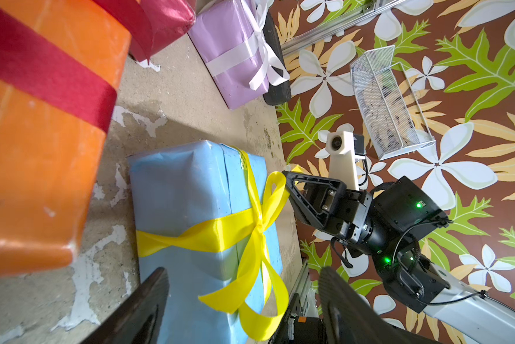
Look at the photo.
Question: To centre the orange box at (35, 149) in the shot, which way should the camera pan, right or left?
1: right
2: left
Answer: 2

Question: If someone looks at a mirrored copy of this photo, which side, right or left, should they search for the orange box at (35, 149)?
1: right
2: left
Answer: 1

